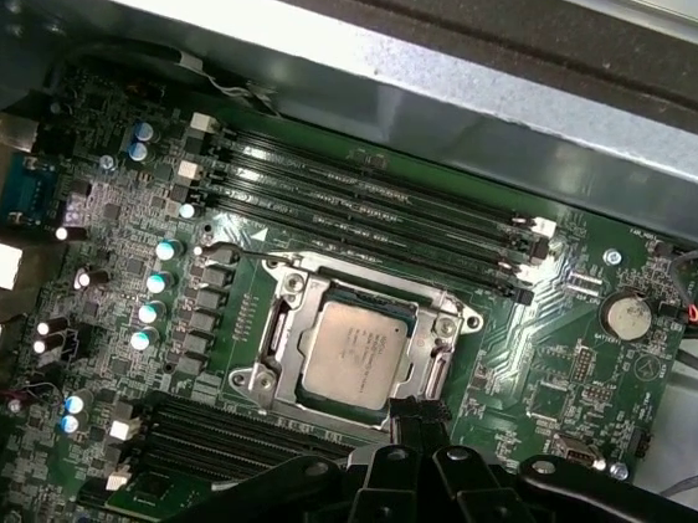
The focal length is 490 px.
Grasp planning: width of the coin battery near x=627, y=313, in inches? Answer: 0.9 in.
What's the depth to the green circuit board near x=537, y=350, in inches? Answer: 8.9 in.
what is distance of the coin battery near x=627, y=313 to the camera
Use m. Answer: 0.220 m.
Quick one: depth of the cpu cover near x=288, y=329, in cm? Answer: 21.6 cm.
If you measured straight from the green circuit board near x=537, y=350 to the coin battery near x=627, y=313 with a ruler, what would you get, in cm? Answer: 4.4 cm.
